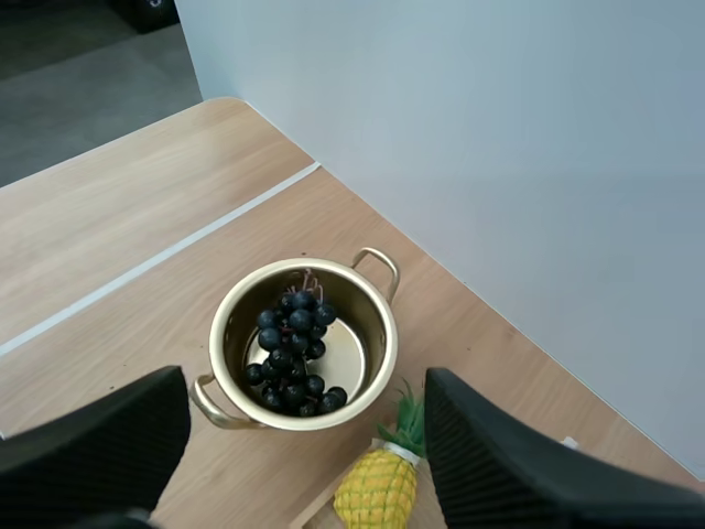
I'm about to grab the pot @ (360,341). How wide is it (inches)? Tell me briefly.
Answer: To fit around the pot @ (360,341), the fingers should spread 6.5 inches.
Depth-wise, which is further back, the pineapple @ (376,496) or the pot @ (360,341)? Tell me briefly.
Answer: Of the pineapple @ (376,496) and the pot @ (360,341), the one sitting further away is the pot.
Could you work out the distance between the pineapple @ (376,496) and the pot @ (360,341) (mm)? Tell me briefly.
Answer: The segment joining the pineapple @ (376,496) and the pot @ (360,341) has a length of 162 millimeters.
